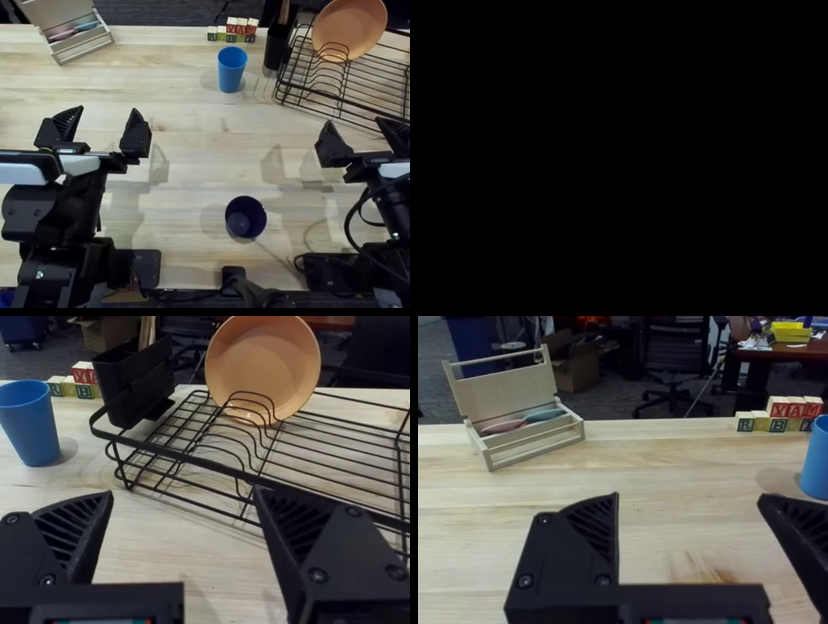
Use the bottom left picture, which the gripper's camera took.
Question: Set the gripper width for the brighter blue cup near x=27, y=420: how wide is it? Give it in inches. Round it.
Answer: 3in

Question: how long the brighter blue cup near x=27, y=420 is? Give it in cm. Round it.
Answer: 12cm

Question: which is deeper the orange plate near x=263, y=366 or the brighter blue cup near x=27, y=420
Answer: the orange plate

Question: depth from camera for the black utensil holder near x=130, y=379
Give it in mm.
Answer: 421mm

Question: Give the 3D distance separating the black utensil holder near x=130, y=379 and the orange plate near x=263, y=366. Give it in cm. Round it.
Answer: 22cm

